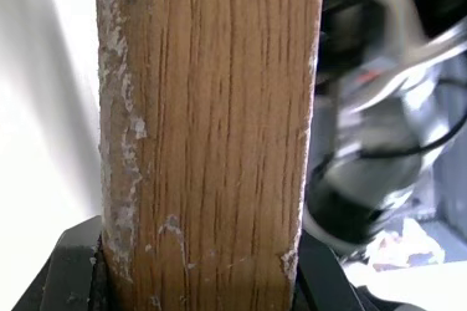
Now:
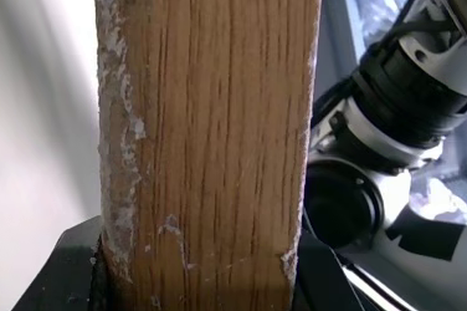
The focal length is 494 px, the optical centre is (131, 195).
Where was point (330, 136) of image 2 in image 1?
[307, 182]
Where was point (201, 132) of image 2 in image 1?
moved
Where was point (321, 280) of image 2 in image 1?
on the gripper
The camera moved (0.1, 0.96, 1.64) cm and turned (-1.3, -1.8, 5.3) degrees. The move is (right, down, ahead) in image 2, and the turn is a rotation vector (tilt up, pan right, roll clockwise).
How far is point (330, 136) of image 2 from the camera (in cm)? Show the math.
Same point in image 1: (307, 182)
Lens distortion: small
Without the rotation = (307, 182) rotated by (1.3, 1.8, -5.3) degrees = (322, 153)
Disparity in y = 153 - 136 = 17 px
Pixels from centre = 153 - 195 = -42 px
Depth = (focal length * move down - pixels from centre * move ahead) / disparity = (494 * 0.96 - (-42) * 1.64) / 17 = (474.24 - (-68.88)) / 17 = 543.12 / 17 = 31.9 cm
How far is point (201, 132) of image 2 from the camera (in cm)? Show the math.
Same point in image 1: it moved, so can't triangulate
Depth by eye: about 6.3 cm
